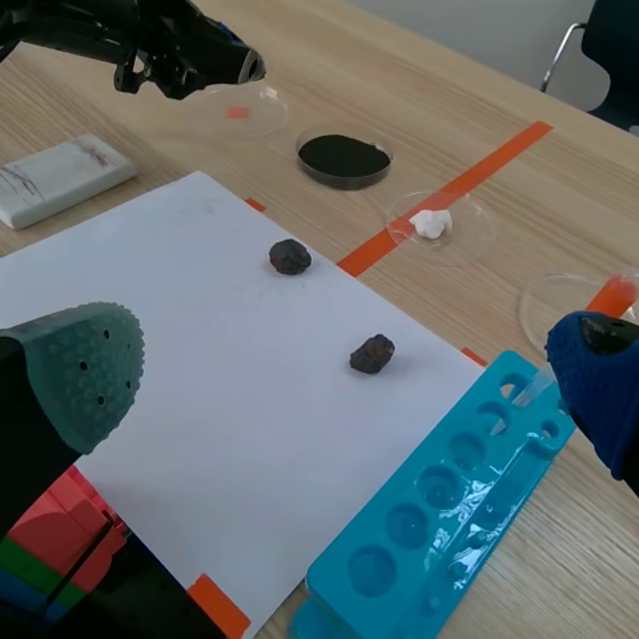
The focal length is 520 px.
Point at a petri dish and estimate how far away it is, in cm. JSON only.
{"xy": [465, 240], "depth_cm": 43.9}
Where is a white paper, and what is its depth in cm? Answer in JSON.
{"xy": [252, 445], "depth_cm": 30.4}
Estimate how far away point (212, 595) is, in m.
0.252
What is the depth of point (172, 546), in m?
0.264
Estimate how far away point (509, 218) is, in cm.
46.5
